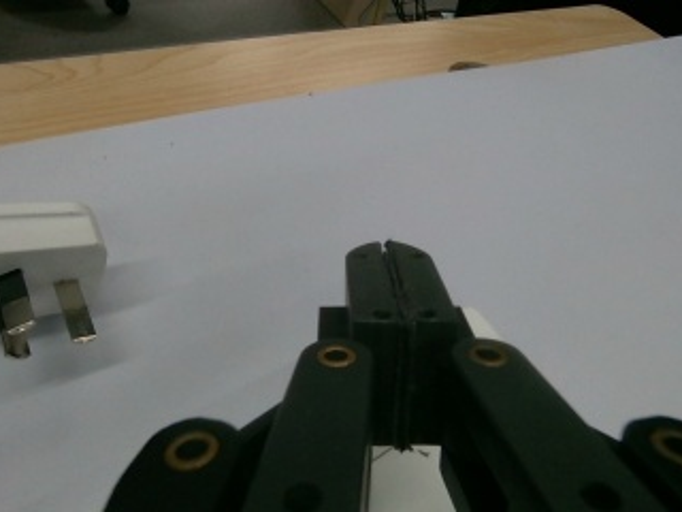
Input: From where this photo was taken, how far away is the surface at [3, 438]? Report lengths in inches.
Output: 4.8 inches
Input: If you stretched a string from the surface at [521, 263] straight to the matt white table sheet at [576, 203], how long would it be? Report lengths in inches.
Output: 2.3 inches
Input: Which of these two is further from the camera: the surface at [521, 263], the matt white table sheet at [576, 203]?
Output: The matt white table sheet at [576, 203]
